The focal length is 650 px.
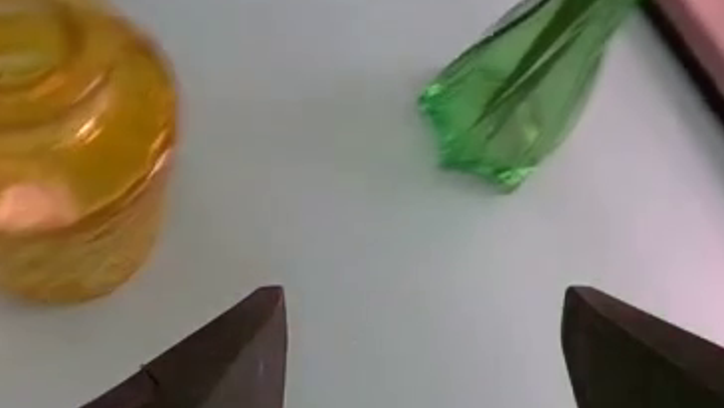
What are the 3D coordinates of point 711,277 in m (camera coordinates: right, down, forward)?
(0.159, 0.033, 0.288)

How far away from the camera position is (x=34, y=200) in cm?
14.6

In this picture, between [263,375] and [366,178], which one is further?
[366,178]

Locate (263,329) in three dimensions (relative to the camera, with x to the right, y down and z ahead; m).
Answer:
(-0.013, 0.016, 0.085)

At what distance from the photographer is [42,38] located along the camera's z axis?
142 mm

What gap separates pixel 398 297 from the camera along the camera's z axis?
0.804 ft

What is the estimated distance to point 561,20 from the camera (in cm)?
21.3

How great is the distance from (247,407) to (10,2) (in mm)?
113

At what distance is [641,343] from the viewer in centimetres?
8.1

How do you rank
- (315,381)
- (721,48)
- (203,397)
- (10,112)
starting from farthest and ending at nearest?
(721,48) > (315,381) > (10,112) > (203,397)

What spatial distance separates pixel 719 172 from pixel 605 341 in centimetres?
27.1

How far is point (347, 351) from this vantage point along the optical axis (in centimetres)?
23.1

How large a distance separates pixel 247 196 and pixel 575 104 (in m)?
0.128

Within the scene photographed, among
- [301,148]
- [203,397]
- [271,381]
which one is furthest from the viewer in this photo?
[301,148]

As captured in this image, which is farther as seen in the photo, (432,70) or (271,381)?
(432,70)

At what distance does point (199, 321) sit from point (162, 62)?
93 millimetres

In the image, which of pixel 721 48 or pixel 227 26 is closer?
pixel 227 26

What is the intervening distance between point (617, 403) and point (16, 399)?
181 millimetres

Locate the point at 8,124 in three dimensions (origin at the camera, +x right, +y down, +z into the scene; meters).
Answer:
(-0.072, -0.016, 0.133)

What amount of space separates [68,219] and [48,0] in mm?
49

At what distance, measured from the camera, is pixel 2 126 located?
5.23 inches

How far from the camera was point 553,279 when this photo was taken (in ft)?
0.875

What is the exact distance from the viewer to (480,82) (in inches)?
9.64
